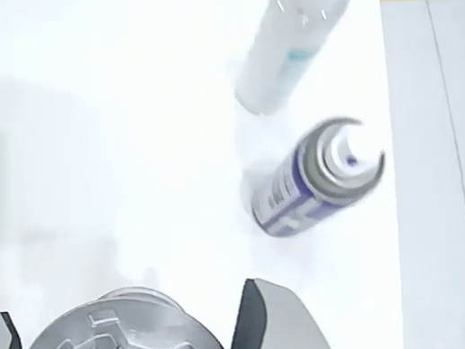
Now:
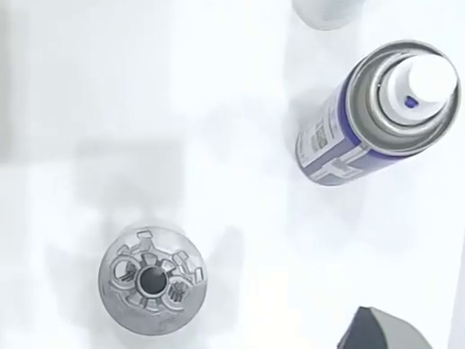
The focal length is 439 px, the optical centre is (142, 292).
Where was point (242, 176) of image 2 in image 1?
[213, 235]
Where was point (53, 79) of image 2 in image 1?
[41, 163]
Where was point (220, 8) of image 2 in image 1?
[180, 102]
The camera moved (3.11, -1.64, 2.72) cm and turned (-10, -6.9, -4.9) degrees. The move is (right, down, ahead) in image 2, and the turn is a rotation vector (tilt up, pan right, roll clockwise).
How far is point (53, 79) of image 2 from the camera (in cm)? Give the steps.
Match in image 1: (41, 163)
Lens distortion: small
With the camera's turn undone = (41, 163) rotated by (10, 6.9, 4.9) degrees = (106, 71)
Shift in x = 106 - 53 = 53 px
Pixels from centre = 106 - 142 = -36 px
Depth = (focal length · move right - pixels from centre · move ahead) / shift = (439 · 3.11 - (-36) · 2.72) / 53 = (1365.29 - (-97.92)) / 53 = 1463.21 / 53 = 27.6 cm
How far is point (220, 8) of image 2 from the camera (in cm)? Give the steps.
Match in image 1: (180, 102)
Lens distortion: too large to triangulate
Estimated depth ≈ 25.4 cm
